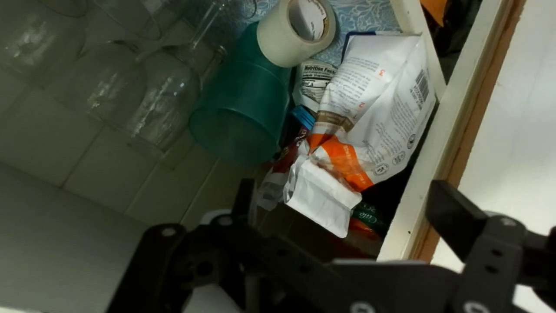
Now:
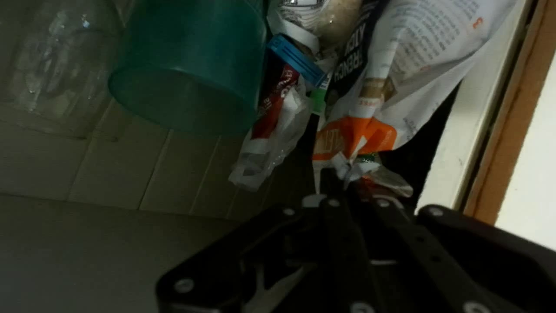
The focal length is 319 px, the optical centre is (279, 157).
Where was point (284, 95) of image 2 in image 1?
[298, 145]
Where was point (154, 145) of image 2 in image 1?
[196, 183]
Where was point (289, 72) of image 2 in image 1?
[304, 131]
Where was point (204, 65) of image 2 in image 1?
[249, 109]
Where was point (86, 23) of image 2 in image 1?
[182, 84]
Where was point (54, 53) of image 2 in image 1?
[159, 99]
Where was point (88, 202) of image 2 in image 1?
[139, 219]
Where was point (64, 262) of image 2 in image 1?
[126, 245]
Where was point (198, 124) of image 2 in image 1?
[237, 153]
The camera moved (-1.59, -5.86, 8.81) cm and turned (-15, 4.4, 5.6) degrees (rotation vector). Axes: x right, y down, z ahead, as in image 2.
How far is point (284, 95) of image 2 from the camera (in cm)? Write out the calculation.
Same point in image 1: (298, 145)
Lens distortion: small
Corrected for the turn = (298, 145) rotated by (15, -4.4, -5.6) degrees = (268, 58)
Shift in y = 58 − 95 = -37 px
Pixels from centre = 58 − 157 = -99 px
Depth = (focal length × move down − pixels from centre × move ahead) / shift = (319 × (-5.86) − (-99) × 8.81) / (-37) = (-1869.34 − (-872.19)) / (-37) = -997.15 / (-37) = 26.9 cm
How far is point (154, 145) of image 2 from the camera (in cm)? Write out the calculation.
Same point in image 1: (196, 183)
Lens distortion: small
Corrected for the turn = (196, 183) rotated by (15, -4.4, -5.6) degrees = (167, 108)
Shift in y = 108 − 145 = -37 px
Pixels from centre = 108 − 157 = -49 px
Depth = (focal length × move down − pixels from centre × move ahead) / shift = (319 × (-5.86) − (-49) × 8.81) / (-37) = (-1869.34 − (-431.69)) / (-37) = -1437.65 / (-37) = 38.9 cm
